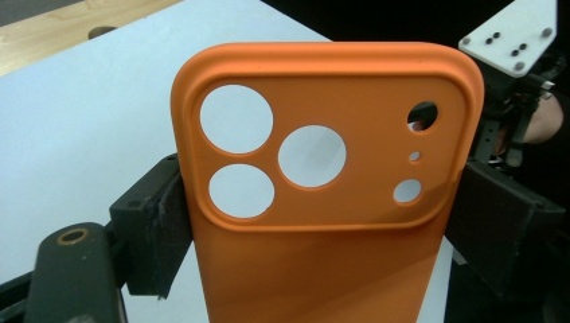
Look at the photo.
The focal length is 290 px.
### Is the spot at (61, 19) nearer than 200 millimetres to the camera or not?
nope

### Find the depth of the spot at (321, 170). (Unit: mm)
338 millimetres

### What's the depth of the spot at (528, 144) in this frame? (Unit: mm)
282 millimetres

